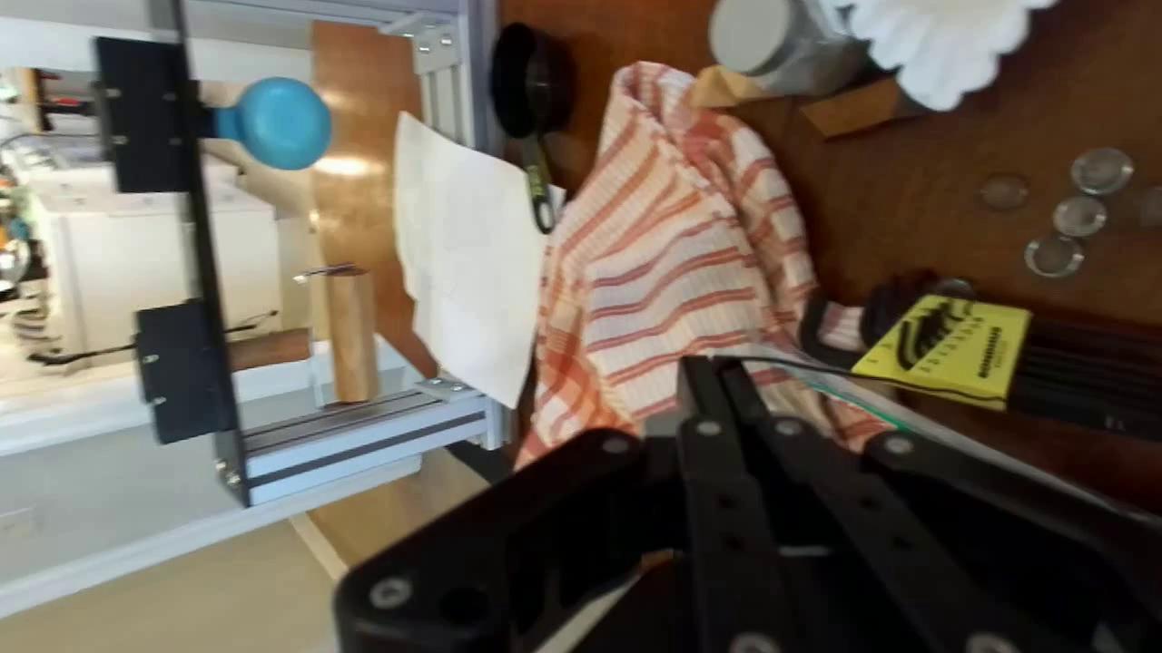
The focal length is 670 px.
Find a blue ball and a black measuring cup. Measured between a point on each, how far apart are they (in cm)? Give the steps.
Blue ball: at (287, 123), depth ≈ 50.9 cm
Black measuring cup: at (529, 82), depth ≈ 57.0 cm
Difference across the image ≈ 18.8 cm
Depth difference = 57.0 - 50.9 = 6.1 cm
Straight-line distance = √(difference across the image² + depth difference²) = √(18.8² + 6.1²) = 19.8 cm
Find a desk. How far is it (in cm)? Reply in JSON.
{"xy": [918, 228], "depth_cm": 37.2}
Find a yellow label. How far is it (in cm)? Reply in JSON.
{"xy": [968, 341], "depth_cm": 34.2}
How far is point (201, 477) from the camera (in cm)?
199.9
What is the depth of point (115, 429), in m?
1.807
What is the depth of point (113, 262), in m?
2.709
